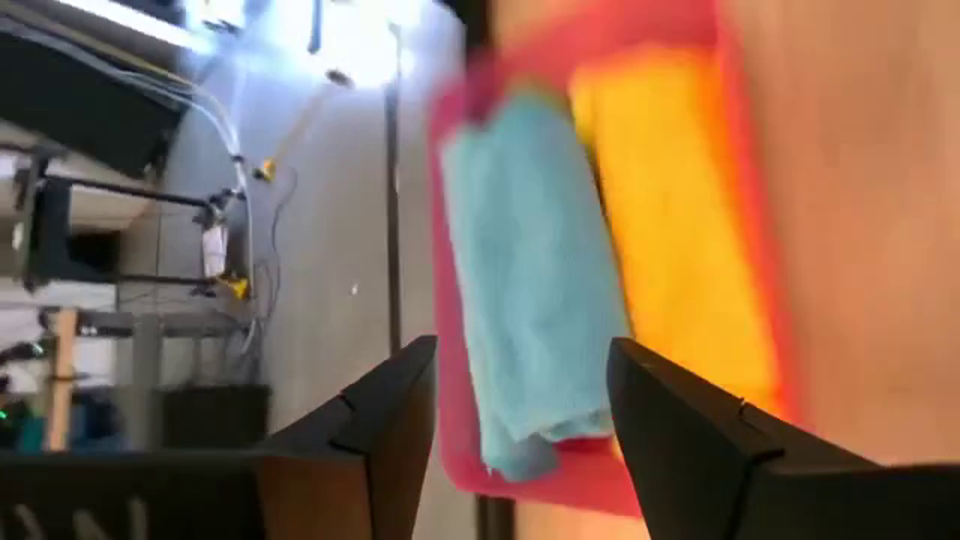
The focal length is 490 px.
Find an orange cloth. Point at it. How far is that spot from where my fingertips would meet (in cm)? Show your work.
Where the fingertips would meet: at (529, 359), depth ≈ 11.0 cm
Orange cloth: at (645, 95), depth ≈ 21.8 cm
Forward = object depth - fingertip depth = 21.8 - 11.0 = 10.8 cm
Right of the fingertips ≈ 6.3 cm
Down from the fingertips ≈ -10.0 cm
Total distance = √(forward² + right² + down²) = √(10.8² + 6.3² + (-10.0)²) = 16.0 cm
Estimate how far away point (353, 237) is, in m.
2.124
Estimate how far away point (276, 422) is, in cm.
250.5
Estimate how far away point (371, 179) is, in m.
2.050
